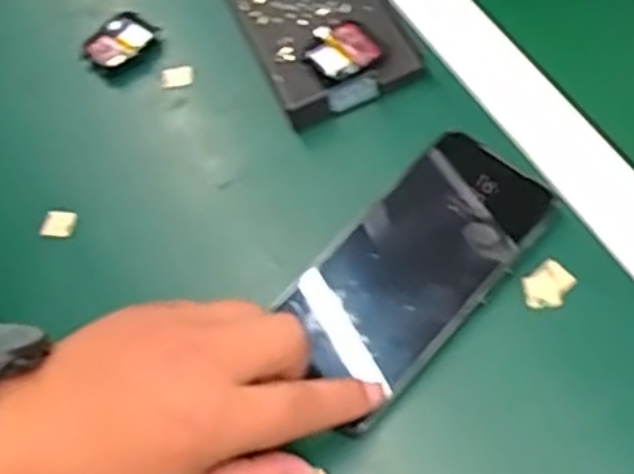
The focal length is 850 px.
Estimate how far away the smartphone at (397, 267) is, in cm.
43.7
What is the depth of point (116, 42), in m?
0.55
